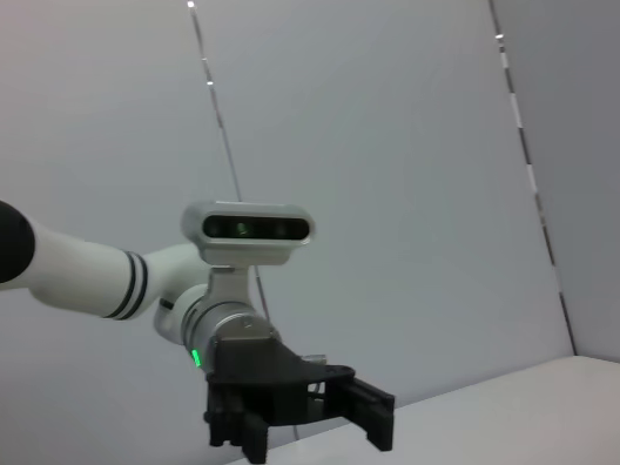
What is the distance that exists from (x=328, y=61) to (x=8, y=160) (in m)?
0.412

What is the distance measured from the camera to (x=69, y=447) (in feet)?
2.782

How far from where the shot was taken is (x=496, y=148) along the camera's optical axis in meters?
0.977

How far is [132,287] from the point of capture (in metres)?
0.561

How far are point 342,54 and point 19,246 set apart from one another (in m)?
0.569

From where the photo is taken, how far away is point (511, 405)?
2.767ft

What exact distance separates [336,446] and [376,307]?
0.190m

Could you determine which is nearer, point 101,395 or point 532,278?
point 101,395

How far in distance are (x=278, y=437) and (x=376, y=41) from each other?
529mm

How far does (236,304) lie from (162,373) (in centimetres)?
37.1

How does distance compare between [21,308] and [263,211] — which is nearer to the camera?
[263,211]

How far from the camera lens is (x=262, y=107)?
2.973ft

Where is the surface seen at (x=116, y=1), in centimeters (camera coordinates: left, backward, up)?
(23.6, -86.8, 28.2)

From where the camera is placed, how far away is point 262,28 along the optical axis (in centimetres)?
90.7

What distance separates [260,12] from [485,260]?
17.48 inches

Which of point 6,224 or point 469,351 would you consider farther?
point 469,351

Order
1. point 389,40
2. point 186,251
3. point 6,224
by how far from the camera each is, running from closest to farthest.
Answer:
point 6,224
point 186,251
point 389,40

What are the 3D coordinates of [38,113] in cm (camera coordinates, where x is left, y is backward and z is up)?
(32.3, -84.4, 14.2)

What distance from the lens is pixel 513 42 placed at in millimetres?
944

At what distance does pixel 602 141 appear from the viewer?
0.830 meters

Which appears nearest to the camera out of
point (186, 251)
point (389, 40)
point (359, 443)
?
point (186, 251)

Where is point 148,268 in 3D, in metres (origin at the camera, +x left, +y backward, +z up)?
(0.132, -0.581, -0.029)

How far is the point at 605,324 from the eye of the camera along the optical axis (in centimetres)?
91.8
